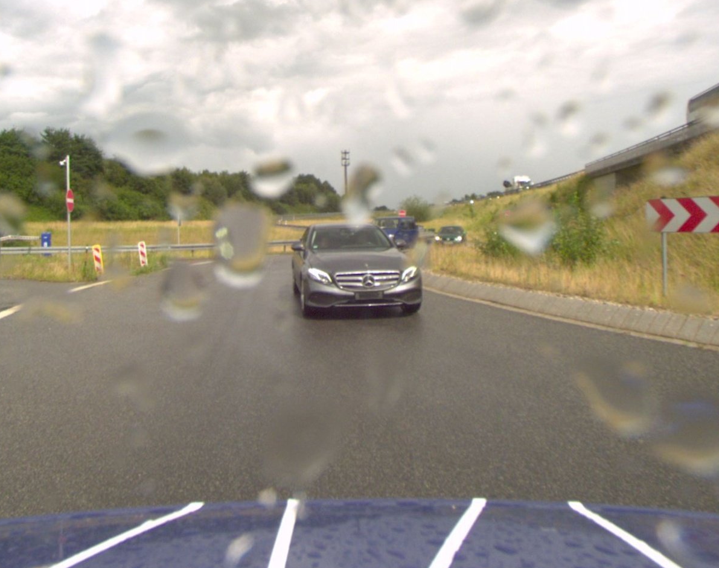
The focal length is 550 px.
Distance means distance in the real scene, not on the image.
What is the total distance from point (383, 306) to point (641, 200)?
14.8 m

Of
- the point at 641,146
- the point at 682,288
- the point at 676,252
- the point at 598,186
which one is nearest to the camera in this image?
the point at 682,288

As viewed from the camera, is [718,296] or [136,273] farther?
[136,273]

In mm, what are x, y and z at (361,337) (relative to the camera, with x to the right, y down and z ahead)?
(-55, 723, 7851)

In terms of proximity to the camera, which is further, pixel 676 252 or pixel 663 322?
pixel 676 252

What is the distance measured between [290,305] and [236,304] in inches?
43.7

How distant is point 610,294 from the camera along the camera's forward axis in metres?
9.52

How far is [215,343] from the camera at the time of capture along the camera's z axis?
7.30m

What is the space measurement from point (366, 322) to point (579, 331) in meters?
2.92

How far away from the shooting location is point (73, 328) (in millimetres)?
8395

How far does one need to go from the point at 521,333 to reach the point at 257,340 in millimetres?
3628

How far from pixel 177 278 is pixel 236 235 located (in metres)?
50.2

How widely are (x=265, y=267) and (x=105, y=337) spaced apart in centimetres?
1243

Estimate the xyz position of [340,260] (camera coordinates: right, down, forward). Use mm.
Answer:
(-402, -410, 9035)

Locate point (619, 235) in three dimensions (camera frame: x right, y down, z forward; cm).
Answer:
(690, -141, 1591)

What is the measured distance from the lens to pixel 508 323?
8.72 metres

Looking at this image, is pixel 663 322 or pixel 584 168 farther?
pixel 584 168

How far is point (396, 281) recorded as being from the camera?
833 cm

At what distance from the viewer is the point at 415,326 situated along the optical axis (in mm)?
8477

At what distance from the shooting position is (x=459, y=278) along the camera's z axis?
12.8 meters

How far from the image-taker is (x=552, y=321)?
850cm

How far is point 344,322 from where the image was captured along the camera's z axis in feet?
28.3

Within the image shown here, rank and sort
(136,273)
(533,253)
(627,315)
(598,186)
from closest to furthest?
(627,315), (533,253), (136,273), (598,186)
